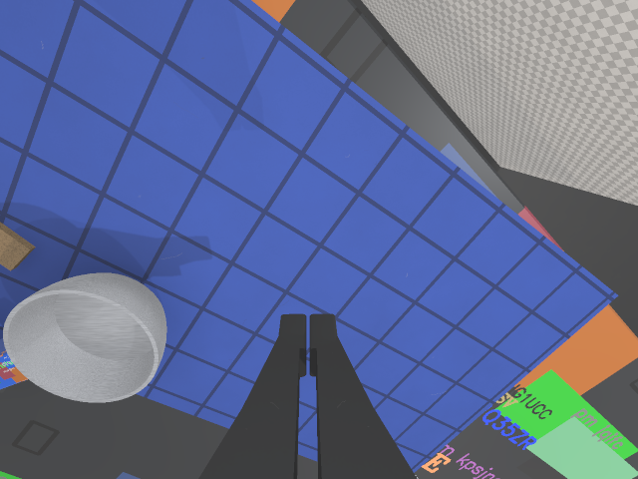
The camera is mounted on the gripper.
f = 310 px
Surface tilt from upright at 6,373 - 90°
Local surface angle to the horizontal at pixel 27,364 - 87°
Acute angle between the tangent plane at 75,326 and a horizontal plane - 0°
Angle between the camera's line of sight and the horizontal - 67°
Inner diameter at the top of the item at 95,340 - 8.1 cm
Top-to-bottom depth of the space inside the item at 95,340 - 2.9 cm
